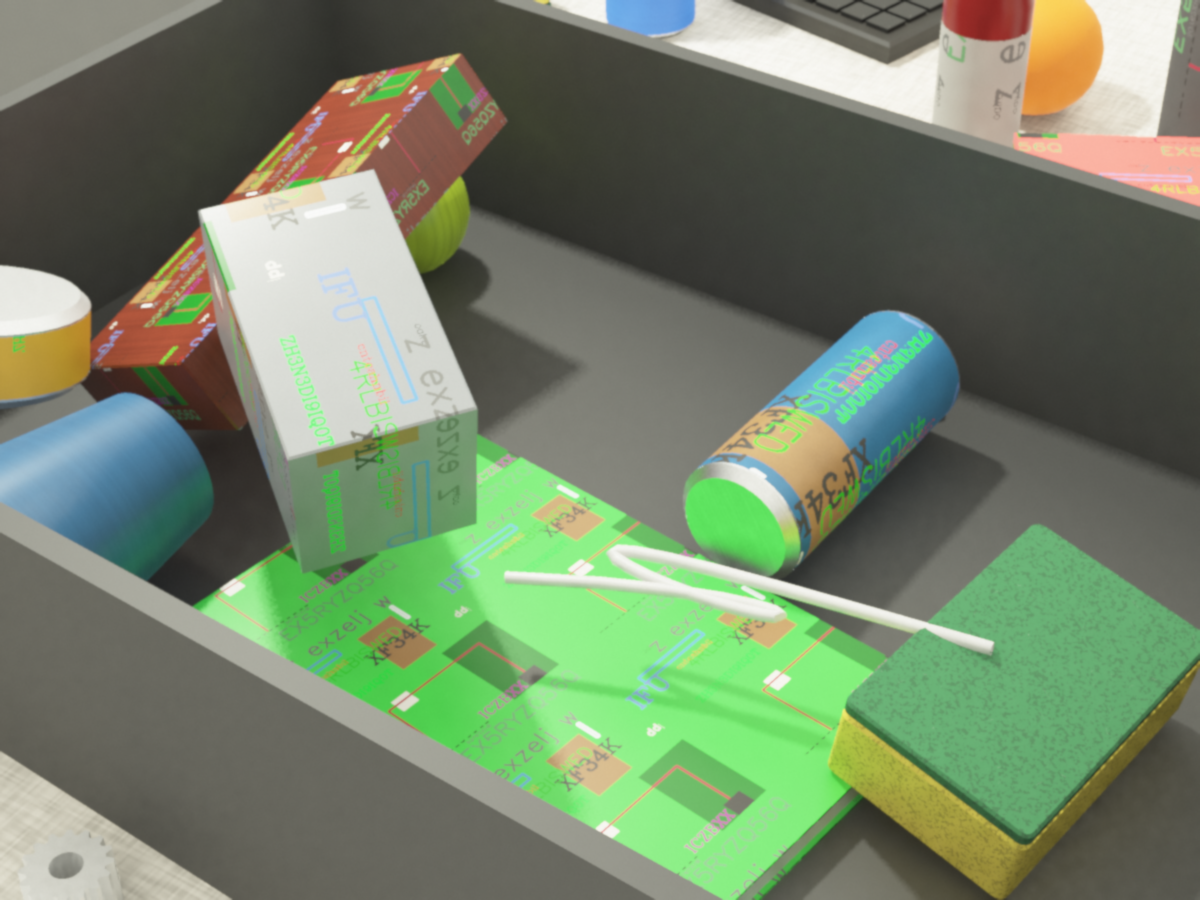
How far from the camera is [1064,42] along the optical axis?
40.35 inches

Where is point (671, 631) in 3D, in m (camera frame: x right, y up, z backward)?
(0.026, -0.067, -0.727)

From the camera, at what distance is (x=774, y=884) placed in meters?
0.648

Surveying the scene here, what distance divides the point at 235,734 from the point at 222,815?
47mm

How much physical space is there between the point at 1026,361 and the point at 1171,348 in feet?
0.221

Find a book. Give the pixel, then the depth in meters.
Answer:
(583, 676), 0.709 meters

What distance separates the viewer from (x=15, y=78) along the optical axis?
1.251 m

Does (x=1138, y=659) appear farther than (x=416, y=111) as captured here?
No

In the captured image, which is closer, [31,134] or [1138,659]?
[1138,659]

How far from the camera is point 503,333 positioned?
906 millimetres

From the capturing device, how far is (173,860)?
663 mm

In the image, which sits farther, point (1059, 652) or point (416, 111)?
point (416, 111)

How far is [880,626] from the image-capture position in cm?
74.7

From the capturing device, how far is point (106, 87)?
881 millimetres

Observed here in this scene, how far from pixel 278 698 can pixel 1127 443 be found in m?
0.417

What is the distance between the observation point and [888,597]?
76.0cm

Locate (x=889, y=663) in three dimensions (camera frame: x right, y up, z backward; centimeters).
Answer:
(9.6, -7.1, -65.5)

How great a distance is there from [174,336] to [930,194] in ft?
1.034
